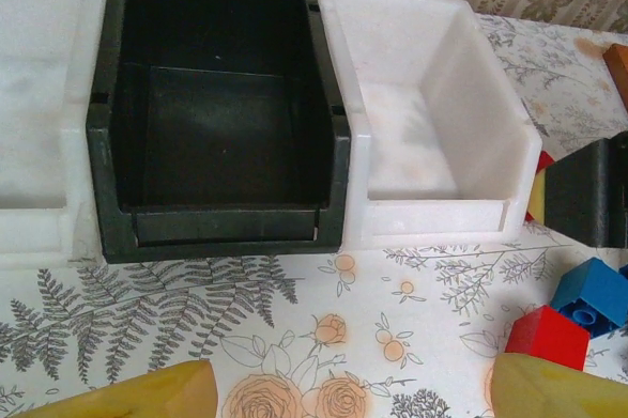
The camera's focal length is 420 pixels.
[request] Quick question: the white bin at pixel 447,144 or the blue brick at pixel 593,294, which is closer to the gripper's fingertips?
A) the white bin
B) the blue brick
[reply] B)
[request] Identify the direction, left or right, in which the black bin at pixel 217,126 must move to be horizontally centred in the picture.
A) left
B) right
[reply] B)
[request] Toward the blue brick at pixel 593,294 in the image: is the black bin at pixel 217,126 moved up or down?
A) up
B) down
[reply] B)
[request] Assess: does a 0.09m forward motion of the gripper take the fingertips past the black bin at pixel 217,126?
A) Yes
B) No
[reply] B)
